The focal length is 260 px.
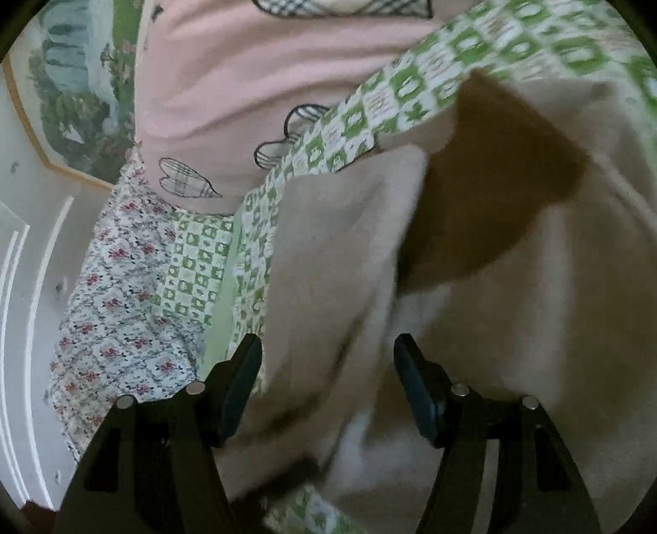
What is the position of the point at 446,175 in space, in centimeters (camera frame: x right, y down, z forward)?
(7.4, -5.8, 14.4)

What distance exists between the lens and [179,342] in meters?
0.678

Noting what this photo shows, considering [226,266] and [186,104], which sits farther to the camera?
[226,266]

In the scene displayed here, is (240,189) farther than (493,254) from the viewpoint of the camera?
Yes

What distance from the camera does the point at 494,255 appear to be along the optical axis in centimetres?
11.3

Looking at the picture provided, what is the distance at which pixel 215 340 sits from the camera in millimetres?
613

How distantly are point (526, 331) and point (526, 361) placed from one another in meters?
0.014

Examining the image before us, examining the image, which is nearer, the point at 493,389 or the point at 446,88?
the point at 493,389

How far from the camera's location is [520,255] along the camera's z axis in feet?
0.325

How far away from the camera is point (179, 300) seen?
2.249 feet

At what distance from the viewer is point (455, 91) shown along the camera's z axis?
0.159 metres

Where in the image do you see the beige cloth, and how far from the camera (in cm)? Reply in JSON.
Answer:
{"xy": [518, 309], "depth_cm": 9.5}

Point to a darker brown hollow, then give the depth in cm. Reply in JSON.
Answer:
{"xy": [489, 204], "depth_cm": 11.6}

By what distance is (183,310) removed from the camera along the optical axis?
2.263 ft

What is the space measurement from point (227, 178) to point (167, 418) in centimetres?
55.7

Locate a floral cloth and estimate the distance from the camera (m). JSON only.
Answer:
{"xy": [119, 309], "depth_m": 0.566}

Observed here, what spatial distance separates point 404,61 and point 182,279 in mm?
752

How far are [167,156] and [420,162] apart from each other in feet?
1.824

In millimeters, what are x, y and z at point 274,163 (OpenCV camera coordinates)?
(-101, -195, 455)

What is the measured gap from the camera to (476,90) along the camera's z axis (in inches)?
4.02
